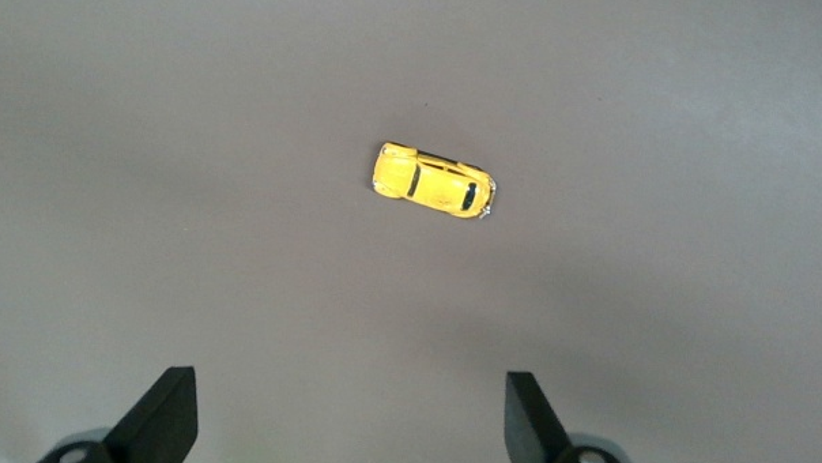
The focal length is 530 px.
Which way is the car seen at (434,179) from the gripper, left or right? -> Right.
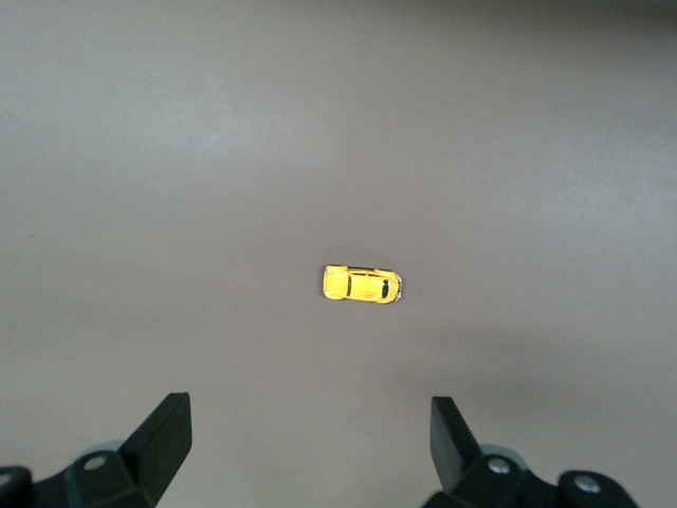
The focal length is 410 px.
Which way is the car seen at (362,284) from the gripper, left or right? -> Right.
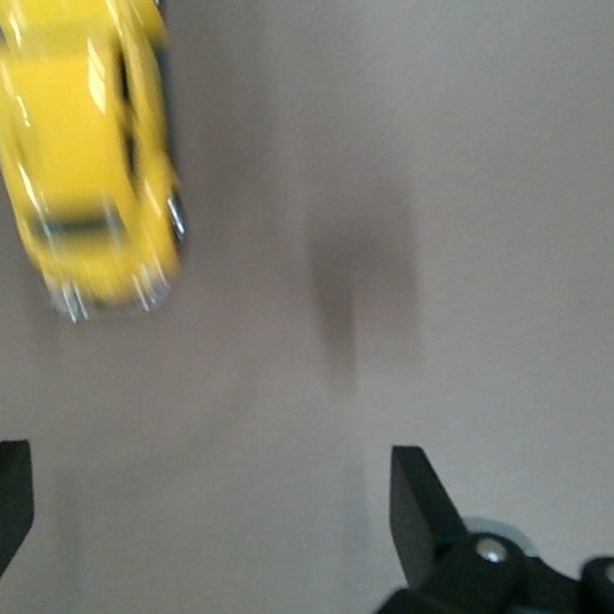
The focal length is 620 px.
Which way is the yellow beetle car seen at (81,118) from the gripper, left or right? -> Left.
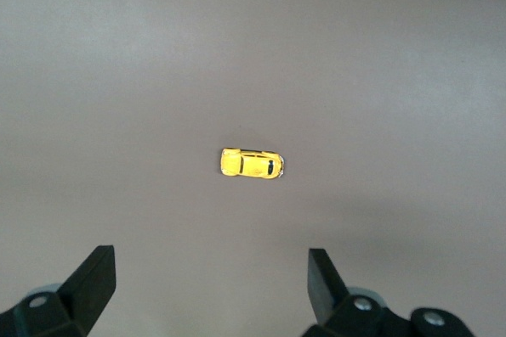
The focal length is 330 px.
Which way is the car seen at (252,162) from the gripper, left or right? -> Right.
